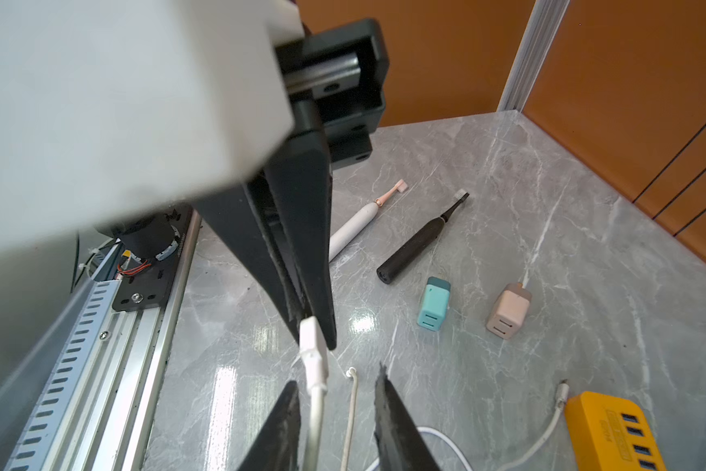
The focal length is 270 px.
Would denying that the orange power strip is to the left of the teal adapter at (432,314) be a mistake?
no
If the robot finishes with the teal adapter at (432,314) and moves on to the orange power strip, is its sideways motion in the image to the right or left?
right
